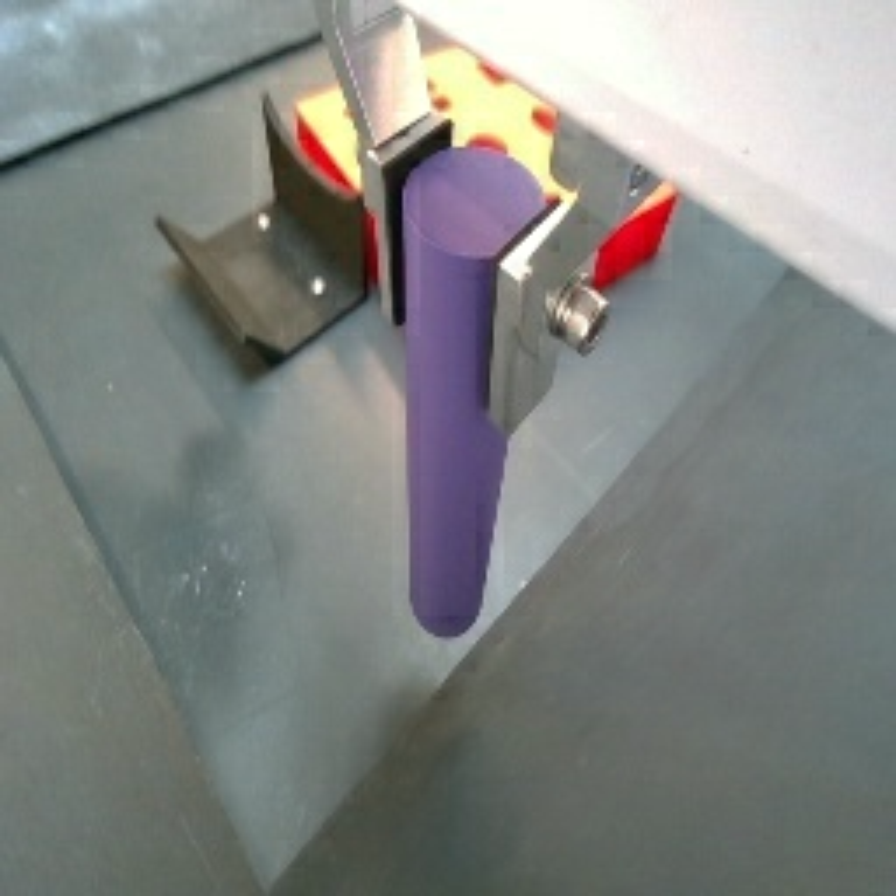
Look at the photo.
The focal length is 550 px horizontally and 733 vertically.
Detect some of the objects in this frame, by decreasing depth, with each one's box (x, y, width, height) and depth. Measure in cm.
1. red and yellow block: [298, 49, 378, 238]; 46.8 cm
2. black plastic bracket: [158, 98, 210, 262]; 41.9 cm

